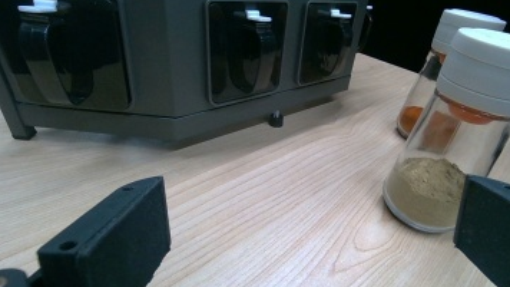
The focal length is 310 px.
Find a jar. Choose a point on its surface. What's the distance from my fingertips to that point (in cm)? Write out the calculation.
Where the fingertips would meet: at (304, 190), depth: about 11.4 cm
Jar: at (500, 66), depth: about 16.2 cm
Ahead = object depth - fingertip depth = 16.2 - 11.4 = 4.8 cm
Right of the fingertips: about 10.7 cm
Down from the fingertips: about -6.2 cm
Straight-line distance = sqrt(ahead^2 + right^2 + down^2) = sqrt(4.8^2 + 10.7^2 + (-6.2)^2) = 13.3 cm
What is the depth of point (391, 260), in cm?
20.4
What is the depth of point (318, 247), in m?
0.21
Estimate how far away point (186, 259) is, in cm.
18.4
